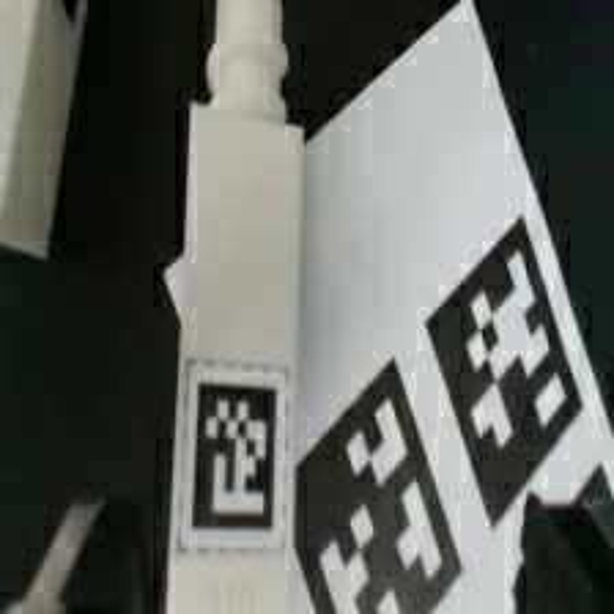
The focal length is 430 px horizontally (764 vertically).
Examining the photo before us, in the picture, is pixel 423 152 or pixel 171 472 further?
pixel 423 152

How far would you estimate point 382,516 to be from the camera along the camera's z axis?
5.73 inches

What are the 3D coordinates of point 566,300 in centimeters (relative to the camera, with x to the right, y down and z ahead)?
(9.8, 0.0, 16.8)

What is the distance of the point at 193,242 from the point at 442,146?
0.097 metres

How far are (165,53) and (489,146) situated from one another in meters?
0.119

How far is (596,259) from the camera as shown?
0.172 m

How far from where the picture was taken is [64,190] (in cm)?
13.3

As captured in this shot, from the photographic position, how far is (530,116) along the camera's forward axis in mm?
171

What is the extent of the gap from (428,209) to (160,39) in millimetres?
98

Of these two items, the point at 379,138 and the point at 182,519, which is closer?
the point at 182,519

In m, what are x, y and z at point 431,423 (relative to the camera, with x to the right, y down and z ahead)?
(0.042, 0.024, 0.152)

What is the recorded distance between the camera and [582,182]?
17.4 centimetres

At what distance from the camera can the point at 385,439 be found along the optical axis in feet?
0.484

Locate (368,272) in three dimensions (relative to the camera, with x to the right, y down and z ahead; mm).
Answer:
(20, -6, 151)

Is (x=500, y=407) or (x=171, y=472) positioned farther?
(x=500, y=407)

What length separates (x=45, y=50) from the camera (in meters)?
0.113

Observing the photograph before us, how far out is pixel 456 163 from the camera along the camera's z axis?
162 mm

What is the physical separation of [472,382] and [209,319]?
97 mm

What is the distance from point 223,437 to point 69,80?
80 millimetres

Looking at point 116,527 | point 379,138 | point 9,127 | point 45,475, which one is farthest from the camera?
point 379,138

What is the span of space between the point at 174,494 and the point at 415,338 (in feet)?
0.285

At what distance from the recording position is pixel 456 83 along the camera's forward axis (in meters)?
0.165

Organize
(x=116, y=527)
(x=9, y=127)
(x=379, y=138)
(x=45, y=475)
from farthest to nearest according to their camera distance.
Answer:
(x=379, y=138) → (x=45, y=475) → (x=9, y=127) → (x=116, y=527)
